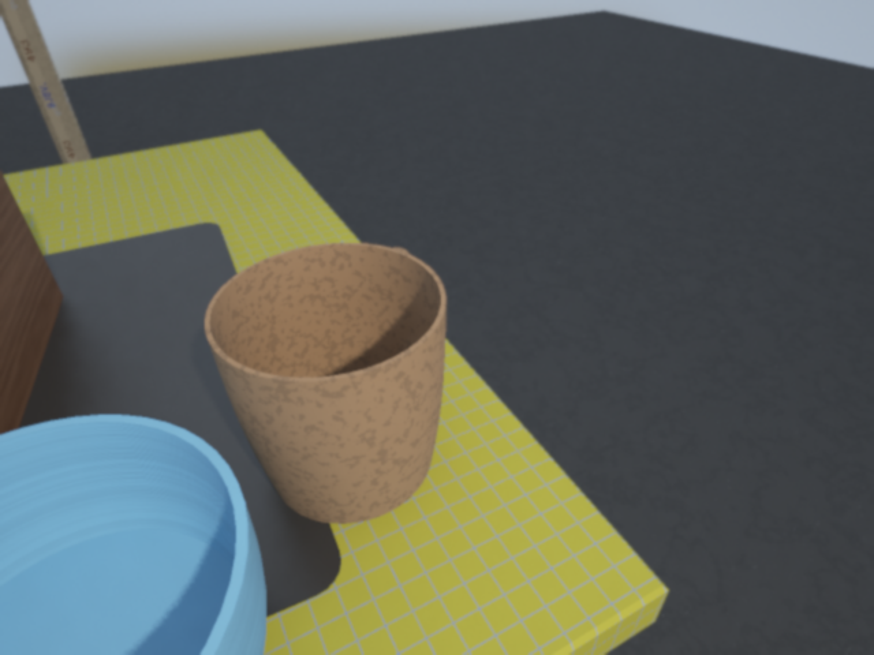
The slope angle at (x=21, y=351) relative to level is 90°.
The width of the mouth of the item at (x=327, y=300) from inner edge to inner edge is 0.085 metres.
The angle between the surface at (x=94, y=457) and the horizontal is 88°.
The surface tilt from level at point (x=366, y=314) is 87°.
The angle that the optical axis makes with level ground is 38°.
